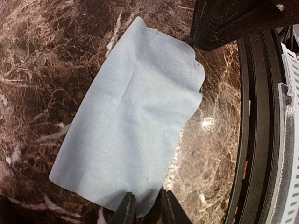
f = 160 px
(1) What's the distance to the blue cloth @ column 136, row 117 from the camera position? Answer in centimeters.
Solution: That's 10 centimeters.
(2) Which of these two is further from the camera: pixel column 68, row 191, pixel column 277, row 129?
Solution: Pixel column 277, row 129 is deeper.
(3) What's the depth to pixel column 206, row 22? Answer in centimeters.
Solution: Approximately 8 centimeters.
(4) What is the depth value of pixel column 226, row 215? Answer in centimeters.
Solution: Estimated at 10 centimeters.
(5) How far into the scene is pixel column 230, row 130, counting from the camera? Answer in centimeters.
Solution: 12 centimeters.
